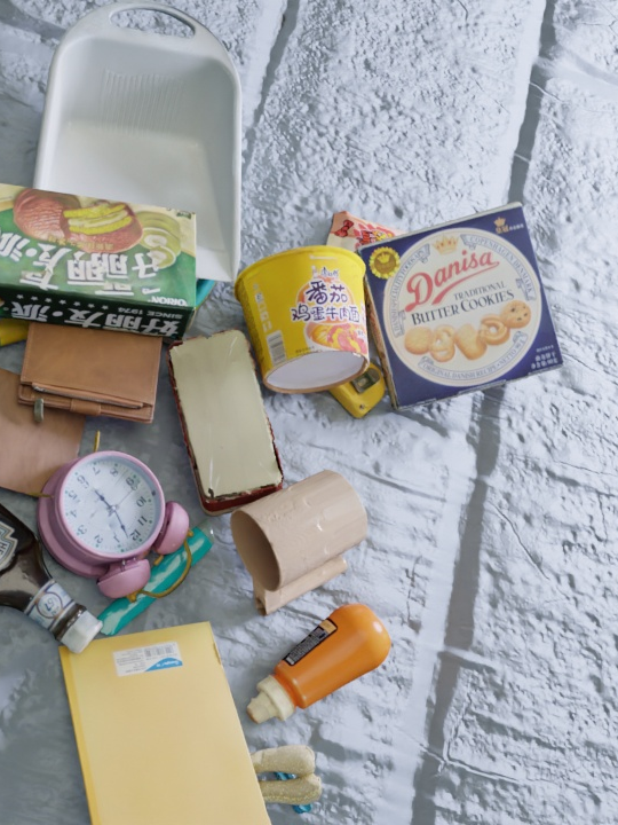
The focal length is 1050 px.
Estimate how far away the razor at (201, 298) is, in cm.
110.9
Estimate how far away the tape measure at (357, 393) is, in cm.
112.0
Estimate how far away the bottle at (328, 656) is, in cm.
98.1
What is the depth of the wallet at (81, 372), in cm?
101.0
